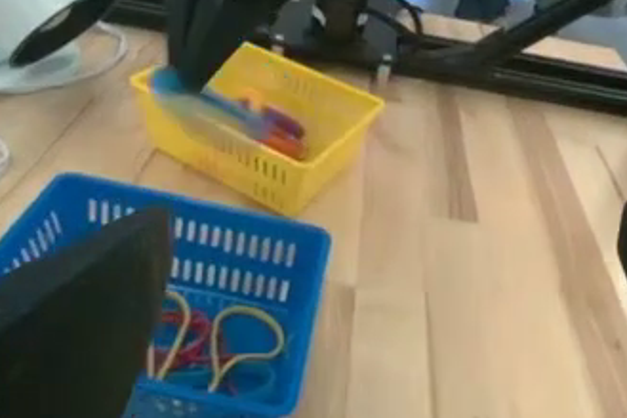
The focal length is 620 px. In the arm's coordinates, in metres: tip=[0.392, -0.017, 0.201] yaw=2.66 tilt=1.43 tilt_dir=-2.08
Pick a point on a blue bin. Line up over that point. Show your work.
Blue bin: pixel (250, 256)
Going straight down, the gripper lands: below the image
Gap right in the image ≈ -0.039 m
Gap up in the image ≈ 0.177 m
Image right, in the arm's axes = (cos(yaw), sin(yaw)) = (cos(2.66), sin(2.66)) = (-0.886, 0.463)
Image up, in the arm's axes = (-sin(yaw), cos(yaw)) = (-0.463, -0.886)
Move = gap right × image right + gap up × image up = -0.039 × (-0.886, 0.463) + 0.177 × (-0.463, -0.886) = (-0.047, -0.175) m
Goal = tip + move = (0.392, -0.017) + (-0.047, -0.175) = (0.345, -0.192) m
Length of the move = √((-0.047)² + (-0.175)²) = 0.181 m
Already lined up (within 0.02 m)? 0.181 ≥ 0.02, so no
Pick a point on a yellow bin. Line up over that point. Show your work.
Yellow bin: pixel (334, 107)
Going straight down, the gripper lands: below the image
Gap right in the image ≈ 0.002 m
Gap up in the image ≈ 0.344 m
Image right, in the arm's axes = (cos(yaw), sin(yaw)) = (cos(2.66), sin(2.66)) = (-0.886, 0.463)
Image up, in the arm's axes = (-sin(yaw), cos(yaw)) = (-0.463, -0.886)
Move = gap right × image right + gap up × image up = 0.002 × (-0.886, 0.463) + 0.344 × (-0.463, -0.886) = (-0.161, -0.304) m
Goal = tip + move = (0.392, -0.017) + (-0.161, -0.304) = (0.231, -0.321) m
Length of the move = √((-0.161)² + (-0.304)²) = 0.344 m
Already lined up (within 0.02 m)? 0.344 ≥ 0.02, so no
